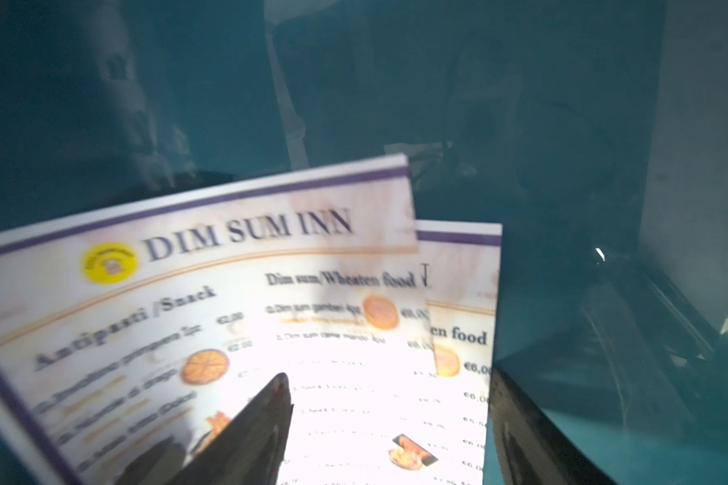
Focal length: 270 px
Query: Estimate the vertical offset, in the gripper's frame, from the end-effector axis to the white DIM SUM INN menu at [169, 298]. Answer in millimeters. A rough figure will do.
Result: 30 up
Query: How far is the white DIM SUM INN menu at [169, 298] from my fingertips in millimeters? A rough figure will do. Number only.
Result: 80
